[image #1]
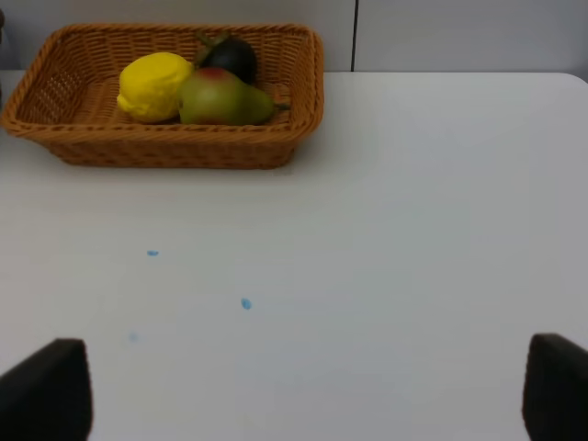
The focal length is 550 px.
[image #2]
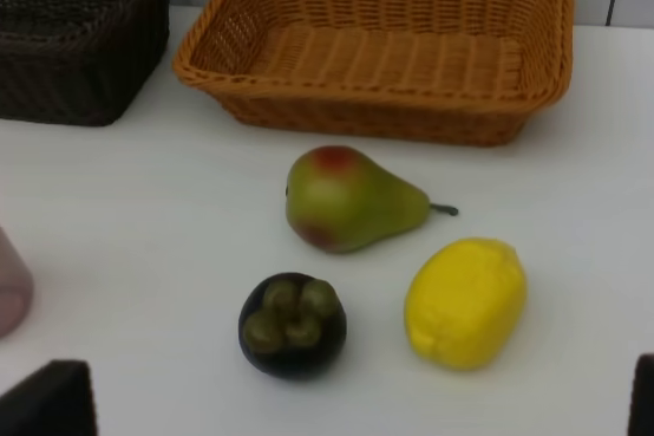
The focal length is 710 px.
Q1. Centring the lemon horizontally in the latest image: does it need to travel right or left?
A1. left

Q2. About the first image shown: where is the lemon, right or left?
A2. left

